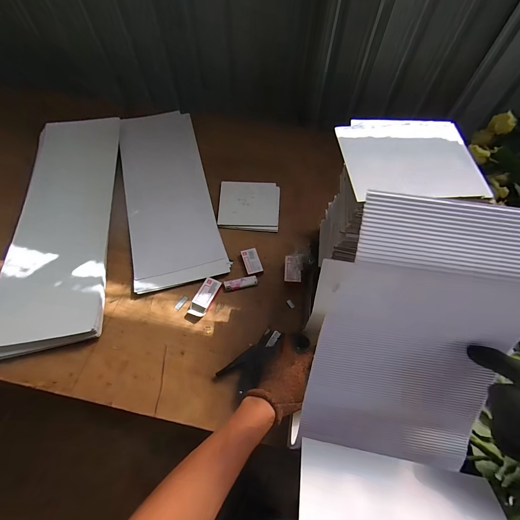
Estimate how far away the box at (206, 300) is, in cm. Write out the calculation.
Endpoints: (214, 278), (193, 316)
Physical size ≈ 9.4 cm
Size in pixels = sqrt((214 - 193)^2 + (316 - 278)^2) = 43 px
Focal length ≈ 280 px
Depth = focal length * physical size / size in pixels = 280 * 9.4 / 43 = 61.2 cm
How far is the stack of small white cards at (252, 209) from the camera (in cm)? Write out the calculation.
Endpoints: (218, 207), (279, 207)
Physical size ≈ 16.8 cm
Size in pixels = 279 - 218 = 61 px
Depth = focal length * physical size / size in pixels = 280 * 16.8 / 61 = 77.1 cm
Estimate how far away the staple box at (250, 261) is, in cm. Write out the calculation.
Endpoints: (247, 249), (256, 274)
Physical size ≈ 6.3 cm
Size in pixels = sqrt((256 - 247)^2 + (274 - 249)^2) = 27 px
Depth = focal length * physical size / size in pixels = 280 * 6.3 / 27 = 65.3 cm
